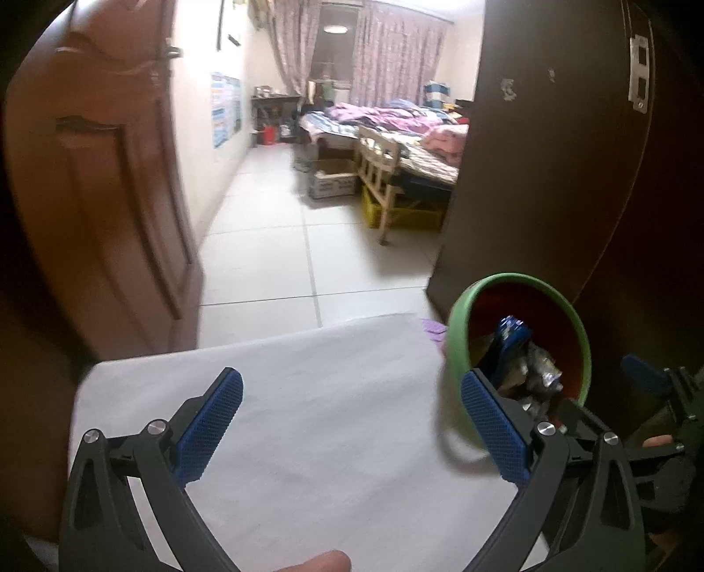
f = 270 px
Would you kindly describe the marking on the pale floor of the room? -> Straight dark lines between tiles
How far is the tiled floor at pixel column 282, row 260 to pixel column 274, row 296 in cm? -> 25
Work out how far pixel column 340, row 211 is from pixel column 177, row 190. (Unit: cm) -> 105
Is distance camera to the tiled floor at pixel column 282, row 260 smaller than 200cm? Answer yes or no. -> yes
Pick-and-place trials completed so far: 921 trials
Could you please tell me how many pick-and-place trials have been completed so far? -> So far, 921 pick-and-place trials have been completed.
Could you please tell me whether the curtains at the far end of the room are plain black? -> No, the curtains are a pale pinkish colour with a pattern.
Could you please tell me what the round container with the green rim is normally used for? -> It is normally used for holding rubbish until it is thrown away.
